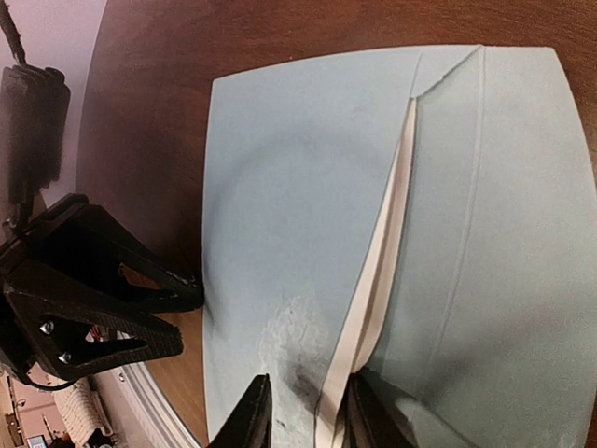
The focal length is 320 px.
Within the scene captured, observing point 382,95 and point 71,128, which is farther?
point 71,128

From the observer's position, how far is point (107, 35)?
0.919ft

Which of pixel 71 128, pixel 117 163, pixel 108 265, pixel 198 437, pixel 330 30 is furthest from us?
pixel 71 128

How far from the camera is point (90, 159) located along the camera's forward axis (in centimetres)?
31.3

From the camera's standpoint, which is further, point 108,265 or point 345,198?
point 108,265

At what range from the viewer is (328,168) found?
93mm

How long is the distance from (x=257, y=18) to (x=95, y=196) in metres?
0.282

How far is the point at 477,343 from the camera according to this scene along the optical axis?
67 millimetres

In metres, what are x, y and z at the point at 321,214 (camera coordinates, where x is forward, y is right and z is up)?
(0.096, 0.006, 0.002)

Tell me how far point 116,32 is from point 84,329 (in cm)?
30.0

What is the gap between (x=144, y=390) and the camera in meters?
0.244

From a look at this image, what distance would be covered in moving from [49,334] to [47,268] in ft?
0.104

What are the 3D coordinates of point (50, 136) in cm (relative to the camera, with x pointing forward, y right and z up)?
(10.3, -10.9, 3.7)

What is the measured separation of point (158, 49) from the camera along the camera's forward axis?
17.4cm

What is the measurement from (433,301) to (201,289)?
4.26 inches

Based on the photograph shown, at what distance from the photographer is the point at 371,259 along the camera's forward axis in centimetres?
8.5

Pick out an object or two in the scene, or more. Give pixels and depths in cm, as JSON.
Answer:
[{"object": "envelope", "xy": [280, 204], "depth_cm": 10.7}]

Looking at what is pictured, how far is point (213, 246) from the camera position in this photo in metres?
0.137
